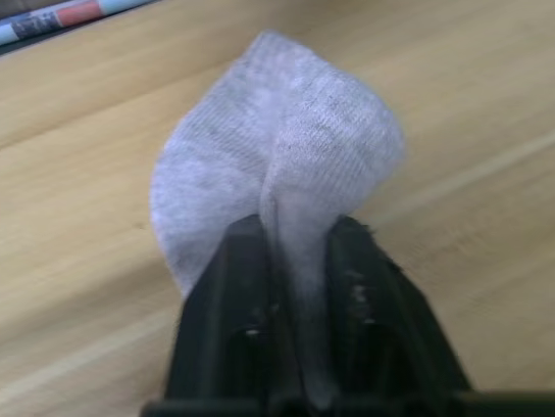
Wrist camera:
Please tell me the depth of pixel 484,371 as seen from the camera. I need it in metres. 0.100 m
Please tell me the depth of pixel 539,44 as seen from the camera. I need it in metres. 0.137 m
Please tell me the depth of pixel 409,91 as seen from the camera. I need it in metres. 0.128 m
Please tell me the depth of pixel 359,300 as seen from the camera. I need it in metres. 0.069 m
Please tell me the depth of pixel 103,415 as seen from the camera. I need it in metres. 0.091 m
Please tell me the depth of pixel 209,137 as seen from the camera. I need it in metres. 0.102 m
